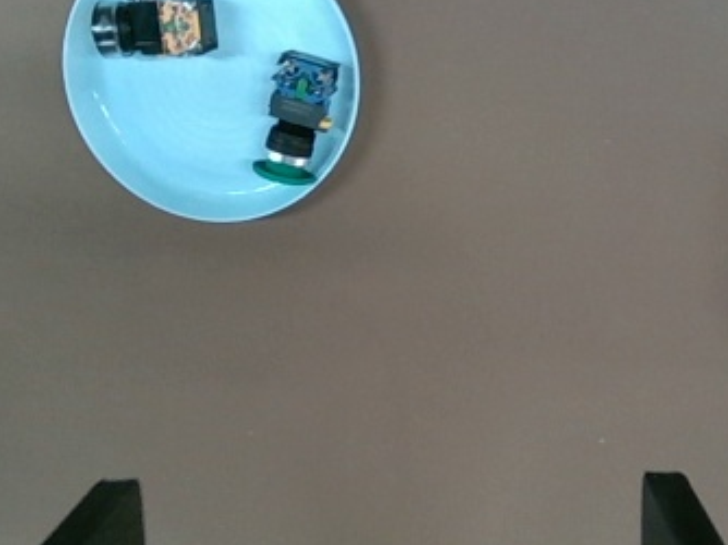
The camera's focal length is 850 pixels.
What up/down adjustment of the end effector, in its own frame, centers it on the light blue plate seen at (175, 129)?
5.7 centimeters up
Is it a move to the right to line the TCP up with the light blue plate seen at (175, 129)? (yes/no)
no
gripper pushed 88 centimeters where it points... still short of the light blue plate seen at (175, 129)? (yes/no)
no
